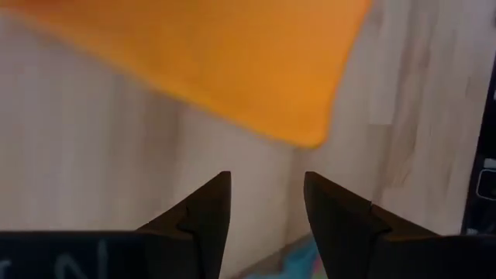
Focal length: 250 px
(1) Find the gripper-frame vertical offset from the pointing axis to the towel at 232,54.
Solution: I'd say 0.052 m up.
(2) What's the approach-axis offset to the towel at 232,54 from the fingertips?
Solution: 0.125 m.
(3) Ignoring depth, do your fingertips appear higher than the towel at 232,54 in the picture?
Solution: No.
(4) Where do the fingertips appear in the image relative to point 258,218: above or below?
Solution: The fingertips appear above point 258,218 in the image.
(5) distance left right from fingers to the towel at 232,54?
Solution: Just about 0.025 m left.
